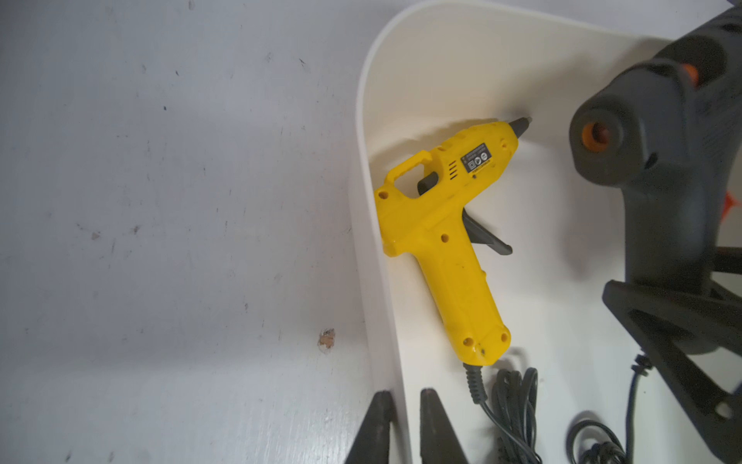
Prompt: In the gripper's frame of reference, is the yellow glue gun @ (441,240) up or down from the jaws' axis, and how much (centimetres)?
Response: up 2.1 centimetres

Prompt: Can you confirm the yellow glue gun @ (441,240) lies to the right of the end effector?
Response: yes

Prompt: What lateral offset separates the dark grey glue gun @ (658,161) from the gripper's fingertips (centimetres)?
Response: right 11.2 centimetres

Prompt: the depth at the yellow glue gun @ (441,240) (centimetres)?
Response: about 14.6 centimetres

Prompt: Would the hand remain short of the dark grey glue gun @ (658,161) following a 7 centimetres forward move along its axis?
Response: no

Prompt: According to the camera on the gripper, do we move up or down to point at the dark grey glue gun @ (658,161)?
Response: up

